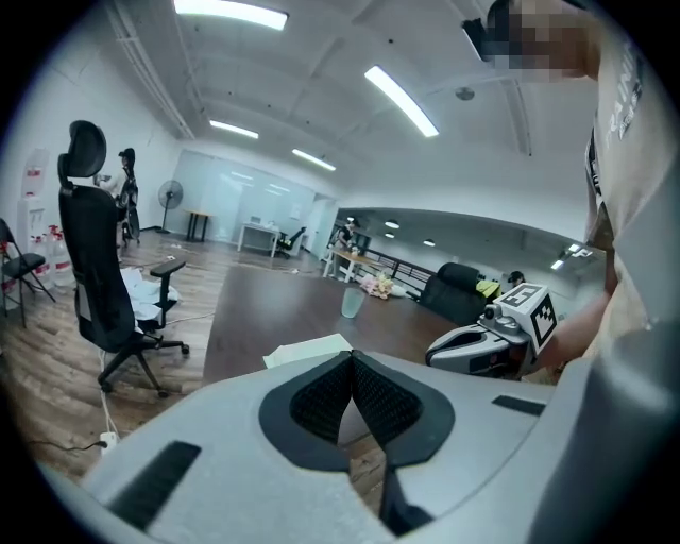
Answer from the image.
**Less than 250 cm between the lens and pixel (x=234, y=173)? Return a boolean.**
False

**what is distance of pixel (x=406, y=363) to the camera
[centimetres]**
8.5 cm.

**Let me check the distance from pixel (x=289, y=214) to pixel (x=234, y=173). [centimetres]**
Roughly 203.9 cm in a straight line.

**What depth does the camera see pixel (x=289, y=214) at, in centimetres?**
478.4 cm.

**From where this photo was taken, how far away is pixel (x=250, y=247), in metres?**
Its depth is about 4.401 m.

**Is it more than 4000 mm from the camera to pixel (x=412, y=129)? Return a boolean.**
False

